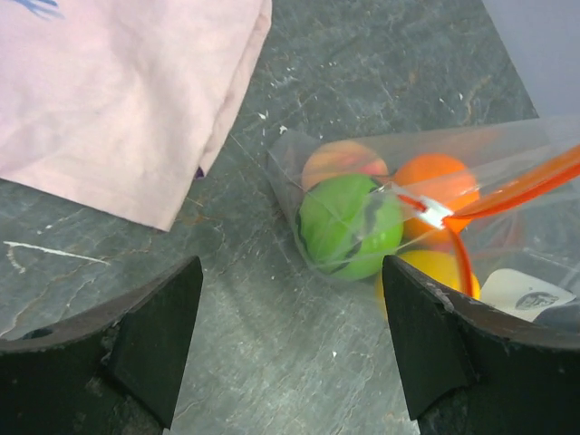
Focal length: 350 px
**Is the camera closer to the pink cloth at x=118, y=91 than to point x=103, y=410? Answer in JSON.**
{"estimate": false}

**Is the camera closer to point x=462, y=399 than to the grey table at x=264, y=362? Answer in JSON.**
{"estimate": true}

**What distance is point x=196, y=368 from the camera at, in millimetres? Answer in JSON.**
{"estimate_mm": 284}

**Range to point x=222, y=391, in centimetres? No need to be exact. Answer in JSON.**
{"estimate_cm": 29}

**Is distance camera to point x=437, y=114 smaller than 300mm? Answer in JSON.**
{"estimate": false}

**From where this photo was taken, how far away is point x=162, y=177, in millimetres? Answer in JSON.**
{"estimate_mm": 295}

